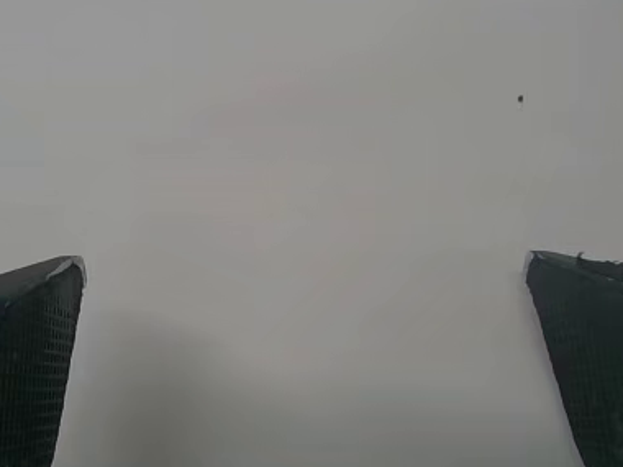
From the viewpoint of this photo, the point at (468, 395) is 4.0 inches away.
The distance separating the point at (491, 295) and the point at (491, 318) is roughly 0.2 inches.
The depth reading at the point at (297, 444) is 3.9 inches.
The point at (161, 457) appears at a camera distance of 3.8 inches.
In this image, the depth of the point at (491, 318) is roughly 4.4 inches.
